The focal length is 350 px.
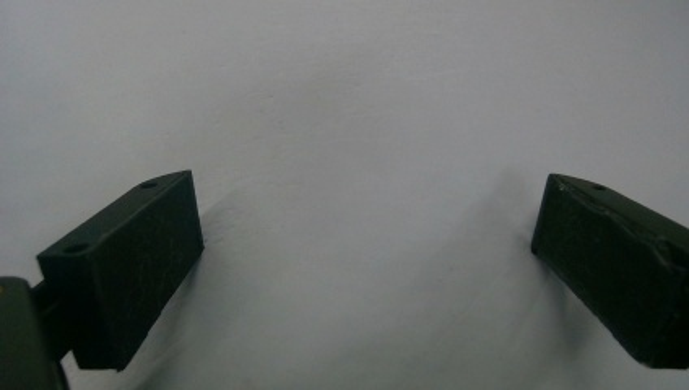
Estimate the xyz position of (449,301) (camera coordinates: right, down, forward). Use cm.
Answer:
(2.8, 2.8, 9.3)

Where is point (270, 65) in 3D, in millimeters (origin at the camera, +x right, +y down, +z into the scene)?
(-26, -46, 125)

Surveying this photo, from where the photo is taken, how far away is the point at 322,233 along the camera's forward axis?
100 mm

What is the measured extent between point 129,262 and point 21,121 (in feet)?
0.29

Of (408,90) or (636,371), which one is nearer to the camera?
(636,371)

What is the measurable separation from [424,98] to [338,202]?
4.9cm

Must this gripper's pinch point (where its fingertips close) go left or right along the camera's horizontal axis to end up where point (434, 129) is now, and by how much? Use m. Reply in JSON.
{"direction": "right", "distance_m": 0.020}

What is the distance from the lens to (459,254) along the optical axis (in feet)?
0.32

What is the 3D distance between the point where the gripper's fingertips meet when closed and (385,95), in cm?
3.8

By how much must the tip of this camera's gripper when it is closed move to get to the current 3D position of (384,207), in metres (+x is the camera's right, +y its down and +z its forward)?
(0.002, 0.002, -0.008)

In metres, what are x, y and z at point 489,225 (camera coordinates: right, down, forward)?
(0.042, 0.009, 0.102)

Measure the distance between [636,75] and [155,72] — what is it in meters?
0.17

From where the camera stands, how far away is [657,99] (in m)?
0.12

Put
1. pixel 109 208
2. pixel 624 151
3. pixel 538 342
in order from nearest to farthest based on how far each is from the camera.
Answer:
1. pixel 109 208
2. pixel 538 342
3. pixel 624 151

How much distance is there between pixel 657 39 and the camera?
0.13 metres

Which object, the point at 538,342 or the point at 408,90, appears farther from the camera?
the point at 408,90

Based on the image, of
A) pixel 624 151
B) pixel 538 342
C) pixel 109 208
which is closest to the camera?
pixel 109 208

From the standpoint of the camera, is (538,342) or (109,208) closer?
(109,208)

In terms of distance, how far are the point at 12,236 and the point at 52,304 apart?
0.209 feet

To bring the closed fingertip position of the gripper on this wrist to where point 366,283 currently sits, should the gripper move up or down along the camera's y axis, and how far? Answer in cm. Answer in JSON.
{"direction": "down", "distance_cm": 2.2}

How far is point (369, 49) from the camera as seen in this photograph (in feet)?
0.42

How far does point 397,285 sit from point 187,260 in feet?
0.18

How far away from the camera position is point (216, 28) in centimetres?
13.1

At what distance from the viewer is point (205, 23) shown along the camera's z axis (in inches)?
5.19

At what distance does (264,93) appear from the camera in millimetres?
119

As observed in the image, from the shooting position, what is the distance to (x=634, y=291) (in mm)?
61

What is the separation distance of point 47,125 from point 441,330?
134 mm
